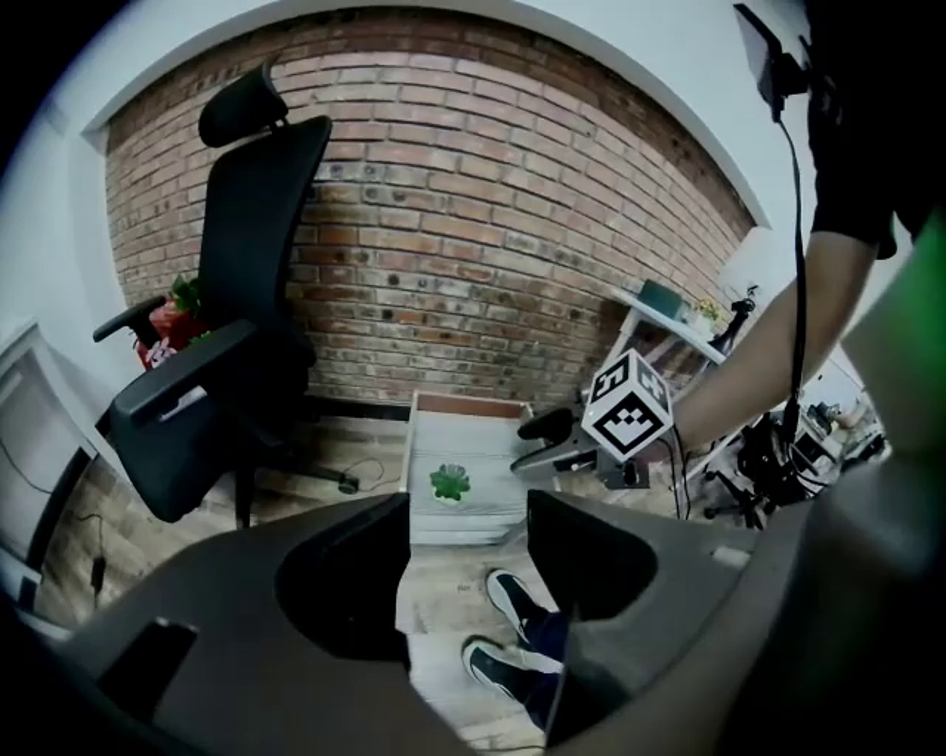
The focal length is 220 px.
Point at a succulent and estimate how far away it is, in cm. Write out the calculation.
Location: (451, 483)
Endpoints: (430, 483), (469, 483)
Span in the image = 469 − 430 = 39 px
Real span ≈ 7.1 cm
Distance = focal length × real span ÷ span in the image = 220 × 7.1 ÷ 39 = 40.1 cm
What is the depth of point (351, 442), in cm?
83.8
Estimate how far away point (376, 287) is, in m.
0.63
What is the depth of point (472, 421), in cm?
62.1
